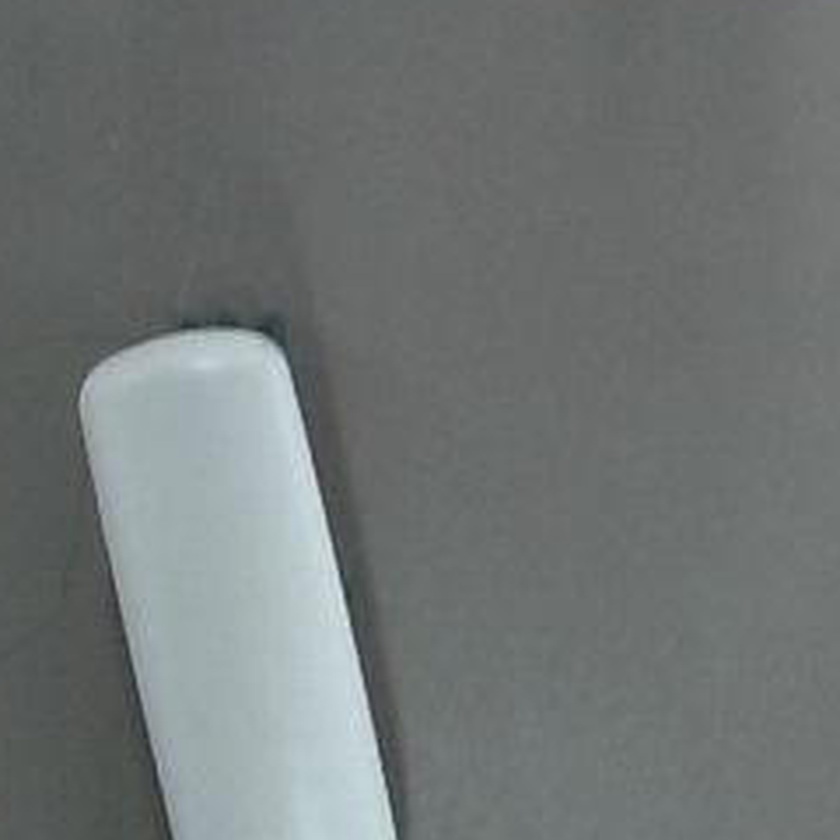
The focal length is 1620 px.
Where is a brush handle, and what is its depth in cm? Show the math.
Position in the image: (215, 530)
Opposite edges: (164, 788), (372, 742)
Size in pixels = sqrt((372 - 164)^2 + (788 - 742)^2) = 213 px
Physical size ≈ 3.9 cm
Depth = focal length * physical size / size in pixels = 1620 * 3.9 / 213 = 29.7 cm
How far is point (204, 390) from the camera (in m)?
0.281
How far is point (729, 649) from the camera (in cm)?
33.2
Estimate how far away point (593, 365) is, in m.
0.331
